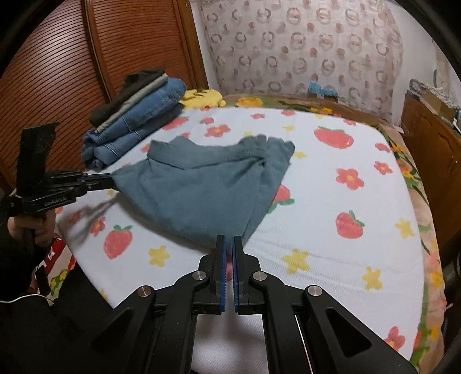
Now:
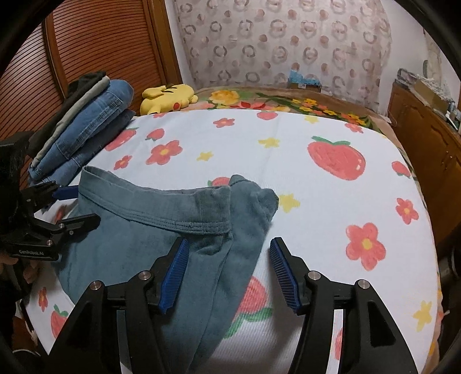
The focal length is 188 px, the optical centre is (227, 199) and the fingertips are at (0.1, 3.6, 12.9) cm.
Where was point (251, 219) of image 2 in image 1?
[280, 153]
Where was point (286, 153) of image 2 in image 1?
[299, 134]
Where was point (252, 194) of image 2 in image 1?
[280, 142]
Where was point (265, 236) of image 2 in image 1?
[287, 164]
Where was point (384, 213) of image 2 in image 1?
[364, 166]
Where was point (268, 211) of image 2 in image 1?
[289, 151]
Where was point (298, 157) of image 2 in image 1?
[307, 136]
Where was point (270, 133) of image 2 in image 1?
[289, 123]
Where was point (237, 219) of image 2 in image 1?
[271, 151]
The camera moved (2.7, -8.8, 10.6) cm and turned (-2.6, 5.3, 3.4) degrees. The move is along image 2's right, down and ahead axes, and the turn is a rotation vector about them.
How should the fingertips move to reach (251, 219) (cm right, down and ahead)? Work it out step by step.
In image 1: (280, 153)
Lens distortion: small
Corrected for the turn = (280, 153) rotated by (2.6, -5.3, -3.4) degrees = (259, 142)
Parallax in y = 142 − 219 = -77 px
Pixels from centre = 142 − 199 = -57 px
Depth = (focal length × move down − pixels from centre × move ahead) ÷ parallax = (188 × (-8.8) − (-57) × 10.6) ÷ (-77) = (-1654.4 − (-604.2)) ÷ (-77) = -1050.2 ÷ (-77) = 13.6 cm
Right of the camera = (x − centre x) × depth ÷ focal length = (251 − 227) × 13.6 ÷ 188 = 1.7 cm
Down from the camera = (y − centre y) × depth ÷ focal length = (219 − 199) × 13.6 ÷ 188 = 1.4 cm
Offset = (right, down, depth) − fingertips = (1.7, 1.4, 13.6) − (0.1, 3.6, 12.9) = (1.6, -2.2, 0.7) cm
Would the fingertips close on that exact spot? no
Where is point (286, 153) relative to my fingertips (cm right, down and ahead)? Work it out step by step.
In image 1: (299, 134)
Lens distortion: too large to triangulate
Depth by eye ≈ 22.1 cm
Right of the camera ≈ 7.3 cm
Down from the camera ≈ -5.8 cm
Offset = (right, down, depth) − fingertips = (7.3, -5.8, 22.1) − (0.1, 3.6, 12.9) = (7.2, -9.4, 9.2) cm
Would the fingertips close on that exact spot? no
